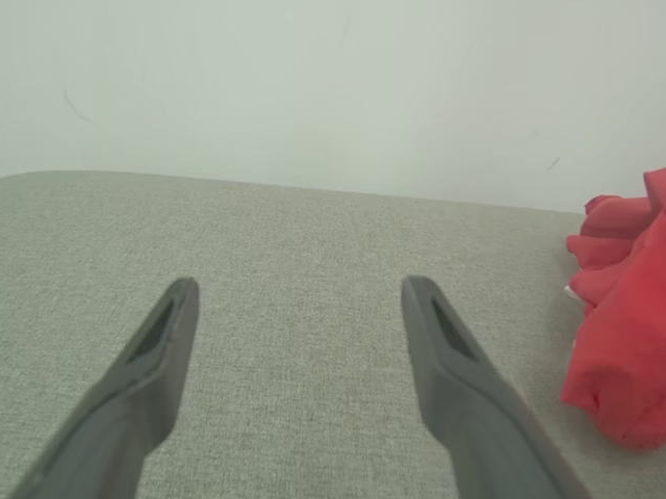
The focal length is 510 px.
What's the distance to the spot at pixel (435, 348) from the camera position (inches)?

3.5 inches or so.

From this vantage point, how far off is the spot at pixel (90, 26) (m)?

Close to 0.551 metres.

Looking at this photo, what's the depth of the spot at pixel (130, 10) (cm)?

Close to 54.7 centimetres.

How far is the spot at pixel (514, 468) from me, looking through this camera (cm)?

6.8 centimetres.

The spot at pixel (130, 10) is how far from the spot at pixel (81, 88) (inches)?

Straight line: 4.3 inches.

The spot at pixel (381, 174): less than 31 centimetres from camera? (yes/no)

No

